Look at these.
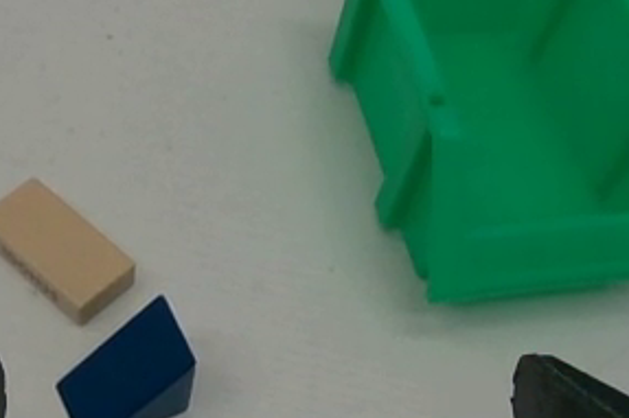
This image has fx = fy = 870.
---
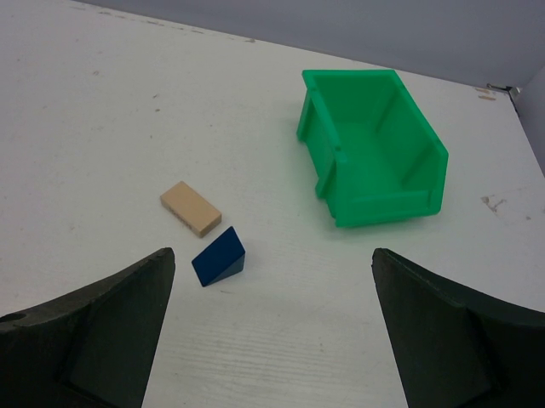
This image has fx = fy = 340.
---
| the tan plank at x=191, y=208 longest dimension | 6 centimetres |
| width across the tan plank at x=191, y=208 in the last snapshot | 3 centimetres |
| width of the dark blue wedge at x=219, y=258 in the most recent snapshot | 3 centimetres |
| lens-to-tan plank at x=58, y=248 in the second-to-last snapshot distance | 33 centimetres |
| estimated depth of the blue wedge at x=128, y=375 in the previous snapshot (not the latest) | 30 centimetres |
